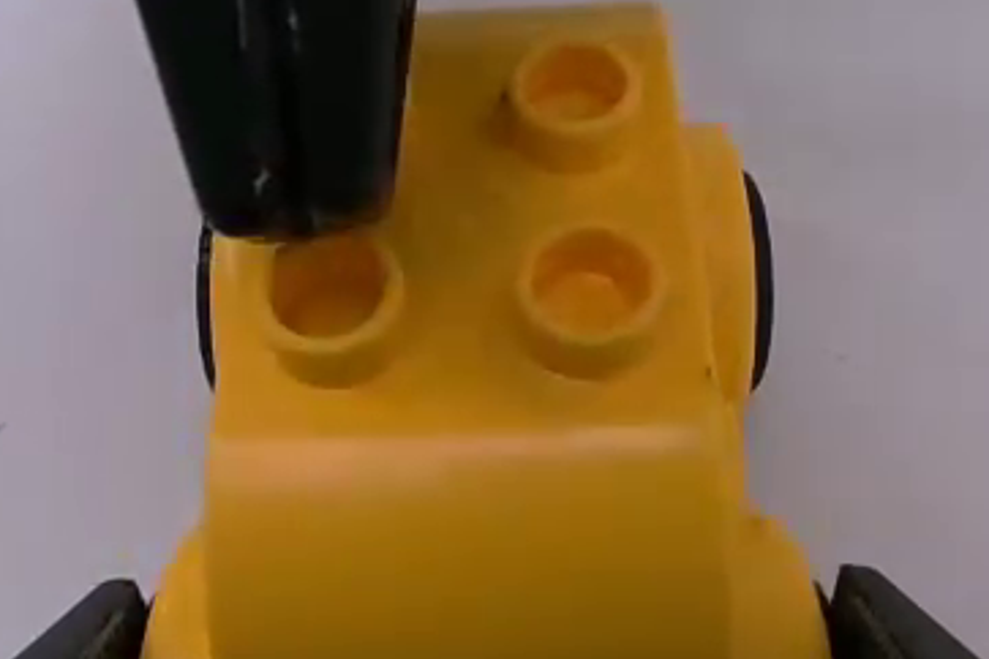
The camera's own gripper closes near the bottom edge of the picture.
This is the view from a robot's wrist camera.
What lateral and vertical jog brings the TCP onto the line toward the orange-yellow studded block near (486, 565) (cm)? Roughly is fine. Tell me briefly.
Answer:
Roughly 0 centimetres to the left and 2 centimetres up.
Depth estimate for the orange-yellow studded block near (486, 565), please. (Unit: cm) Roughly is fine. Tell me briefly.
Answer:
That's 7 centimetres.
